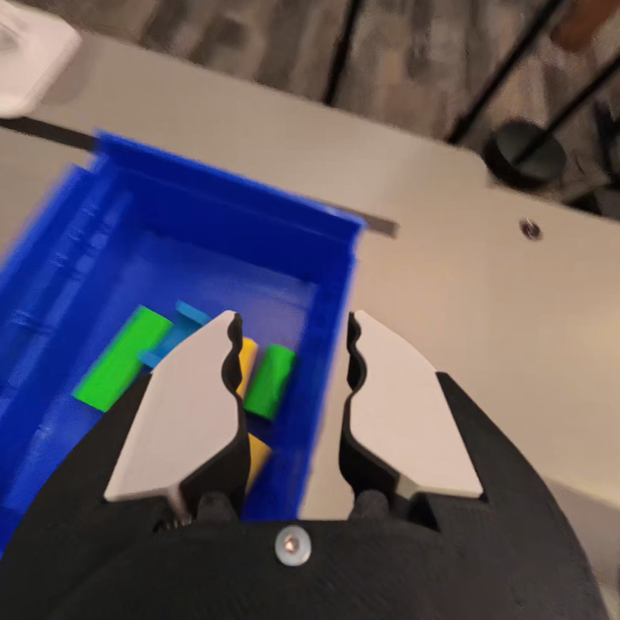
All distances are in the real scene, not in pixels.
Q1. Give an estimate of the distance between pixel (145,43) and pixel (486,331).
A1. Approximately 1.88 m

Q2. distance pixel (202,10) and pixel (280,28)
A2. Approximately 0.38 m

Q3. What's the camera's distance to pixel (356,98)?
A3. Approximately 1.58 m

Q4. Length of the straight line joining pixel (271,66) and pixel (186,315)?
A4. Approximately 1.73 m

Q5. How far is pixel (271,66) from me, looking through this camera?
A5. Approximately 1.55 m

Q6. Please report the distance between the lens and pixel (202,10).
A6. Approximately 1.61 m

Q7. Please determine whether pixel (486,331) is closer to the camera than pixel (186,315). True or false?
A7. False

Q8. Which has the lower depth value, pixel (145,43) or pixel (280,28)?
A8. Pixel (145,43)

